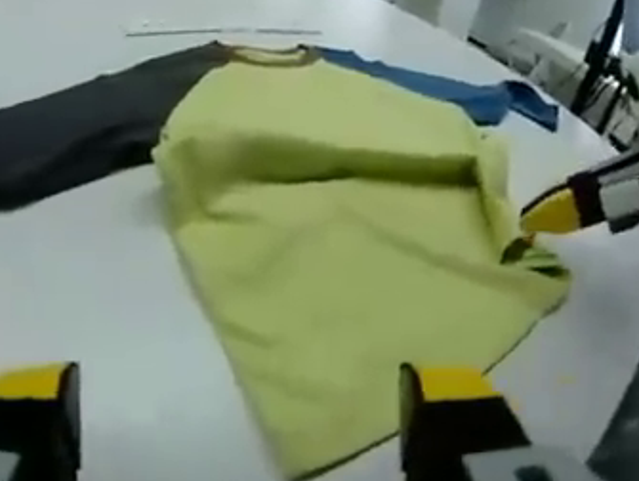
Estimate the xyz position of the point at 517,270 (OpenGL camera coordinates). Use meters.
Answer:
(0.143, -0.024, -0.264)

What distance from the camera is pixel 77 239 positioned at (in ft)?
0.612

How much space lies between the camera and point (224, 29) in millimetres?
474

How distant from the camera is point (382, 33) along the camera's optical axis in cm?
65.1

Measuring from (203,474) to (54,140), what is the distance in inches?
9.08

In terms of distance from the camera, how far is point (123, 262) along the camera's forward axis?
0.613 ft

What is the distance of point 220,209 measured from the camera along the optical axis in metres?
0.227

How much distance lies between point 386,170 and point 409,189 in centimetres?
2.2

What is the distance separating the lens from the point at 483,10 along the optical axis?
14.452 feet

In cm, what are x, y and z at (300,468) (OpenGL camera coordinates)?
(-0.3, -9.0, -14.2)

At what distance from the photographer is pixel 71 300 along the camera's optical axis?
162 mm

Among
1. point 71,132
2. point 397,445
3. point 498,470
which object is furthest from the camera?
point 71,132

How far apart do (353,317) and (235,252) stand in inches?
2.76

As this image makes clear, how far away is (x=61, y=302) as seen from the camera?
16.0 centimetres

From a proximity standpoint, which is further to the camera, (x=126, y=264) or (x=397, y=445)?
(x=126, y=264)

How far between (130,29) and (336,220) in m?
0.387

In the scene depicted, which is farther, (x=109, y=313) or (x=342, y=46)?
(x=342, y=46)

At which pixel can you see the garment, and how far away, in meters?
[351,218], 0.255 meters
